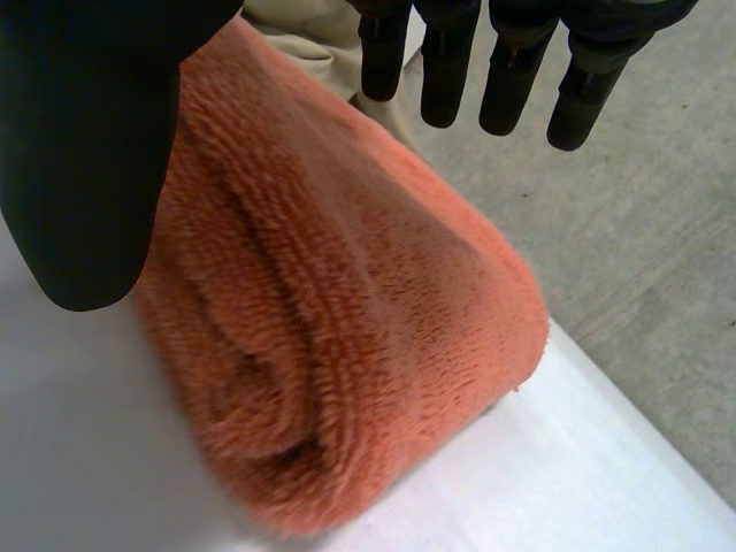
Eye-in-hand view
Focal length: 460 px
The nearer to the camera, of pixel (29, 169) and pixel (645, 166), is pixel (29, 169).
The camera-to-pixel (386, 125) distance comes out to 559 mm.
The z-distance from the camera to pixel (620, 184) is 629 mm.
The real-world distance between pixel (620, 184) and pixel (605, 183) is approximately 19 mm.
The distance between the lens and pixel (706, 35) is 594 mm.
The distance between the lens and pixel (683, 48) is 606 mm.
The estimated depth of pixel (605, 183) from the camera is 640 mm.
